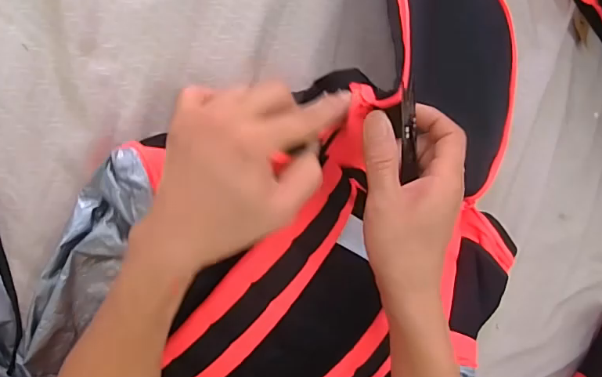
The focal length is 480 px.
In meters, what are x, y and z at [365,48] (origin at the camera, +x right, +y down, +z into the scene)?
(0.067, -0.140, 0.468)

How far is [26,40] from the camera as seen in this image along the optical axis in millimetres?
331

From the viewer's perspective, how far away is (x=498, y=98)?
0.537 meters

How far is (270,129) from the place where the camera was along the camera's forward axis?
0.973 feet

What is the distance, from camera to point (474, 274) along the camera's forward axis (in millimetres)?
543

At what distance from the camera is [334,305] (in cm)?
43.3

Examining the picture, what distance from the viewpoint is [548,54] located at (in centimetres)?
61.7

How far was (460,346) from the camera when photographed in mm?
511

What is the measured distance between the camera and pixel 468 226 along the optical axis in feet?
1.827

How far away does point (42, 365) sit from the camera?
1.181 feet

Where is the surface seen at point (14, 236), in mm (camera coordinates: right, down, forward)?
(-241, 47, 354)
